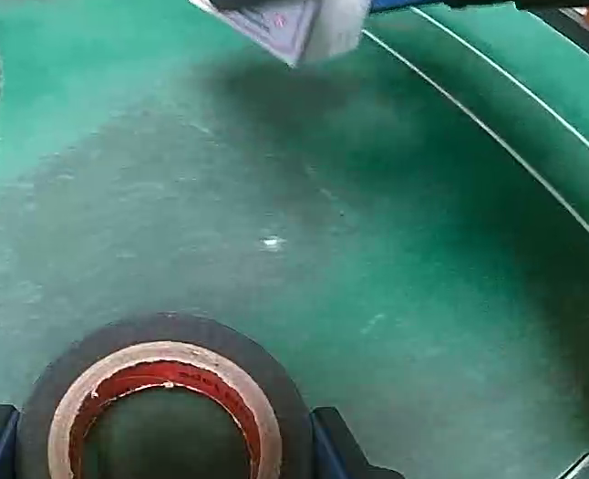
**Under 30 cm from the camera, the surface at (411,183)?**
Yep

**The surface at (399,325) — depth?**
Its depth is about 16.0 cm.

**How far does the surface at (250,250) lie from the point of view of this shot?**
Close to 17.1 cm.

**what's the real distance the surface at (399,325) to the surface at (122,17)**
20.5 cm or so.

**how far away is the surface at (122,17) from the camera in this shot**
About 26.0 cm.

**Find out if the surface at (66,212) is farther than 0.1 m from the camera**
Yep

